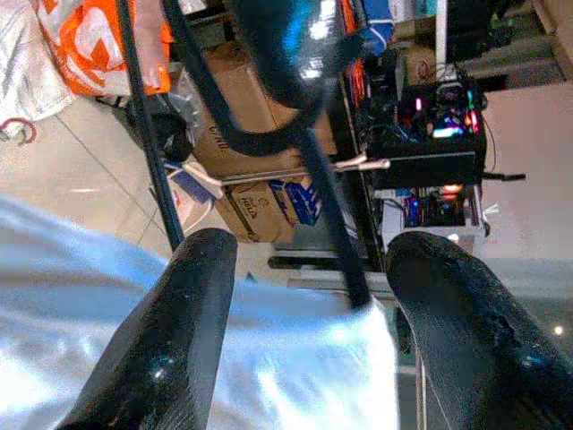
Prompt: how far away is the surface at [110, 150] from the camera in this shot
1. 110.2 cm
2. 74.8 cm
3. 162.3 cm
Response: 1.

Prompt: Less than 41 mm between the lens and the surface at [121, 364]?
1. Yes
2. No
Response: 2.

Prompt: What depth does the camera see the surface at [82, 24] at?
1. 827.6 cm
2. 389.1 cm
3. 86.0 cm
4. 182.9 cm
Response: 3.

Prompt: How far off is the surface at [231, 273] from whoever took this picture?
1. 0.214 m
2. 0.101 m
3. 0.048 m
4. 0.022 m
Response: 2.

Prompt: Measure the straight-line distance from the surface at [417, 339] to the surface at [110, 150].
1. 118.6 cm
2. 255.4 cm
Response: 1.

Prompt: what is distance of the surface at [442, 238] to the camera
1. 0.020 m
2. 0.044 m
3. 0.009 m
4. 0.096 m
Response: 4.

